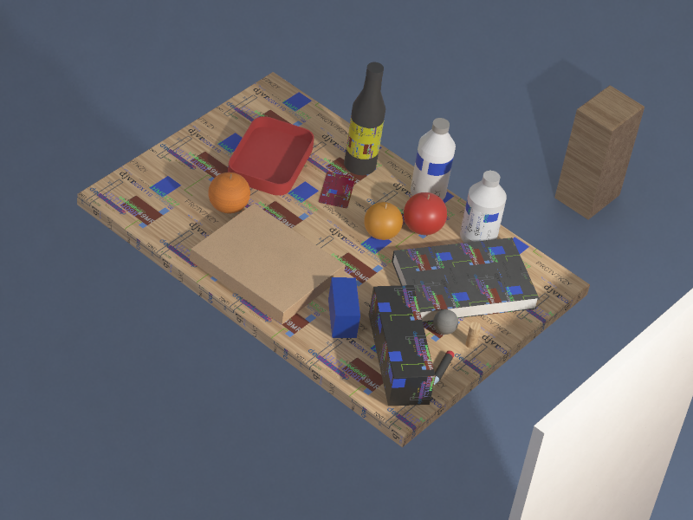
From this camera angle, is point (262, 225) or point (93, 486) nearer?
point (262, 225)

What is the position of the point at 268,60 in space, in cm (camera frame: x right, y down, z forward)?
(-20.7, -52.7, 541.7)

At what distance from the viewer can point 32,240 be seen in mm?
4850

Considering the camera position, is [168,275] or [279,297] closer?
[279,297]

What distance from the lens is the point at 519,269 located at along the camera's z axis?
3.583 metres

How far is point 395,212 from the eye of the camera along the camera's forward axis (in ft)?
11.824

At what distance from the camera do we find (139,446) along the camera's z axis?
4.445 metres

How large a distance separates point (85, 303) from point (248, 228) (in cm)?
123.7

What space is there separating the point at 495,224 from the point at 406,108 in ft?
5.778

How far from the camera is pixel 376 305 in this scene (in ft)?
11.265

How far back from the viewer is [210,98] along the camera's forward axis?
17.331ft

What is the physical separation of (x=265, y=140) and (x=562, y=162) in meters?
1.637

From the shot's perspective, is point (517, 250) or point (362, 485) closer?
point (517, 250)

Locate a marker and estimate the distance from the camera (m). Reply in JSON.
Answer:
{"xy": [443, 366], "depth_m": 3.419}

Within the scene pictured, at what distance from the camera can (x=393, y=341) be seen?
132.62 inches

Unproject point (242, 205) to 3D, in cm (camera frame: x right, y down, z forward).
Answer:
(-18.4, -9.5, 361.1)

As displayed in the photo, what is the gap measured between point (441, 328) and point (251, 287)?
12.94 inches

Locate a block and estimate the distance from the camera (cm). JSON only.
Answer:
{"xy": [344, 308], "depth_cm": 343.2}

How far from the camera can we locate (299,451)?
4.485 meters
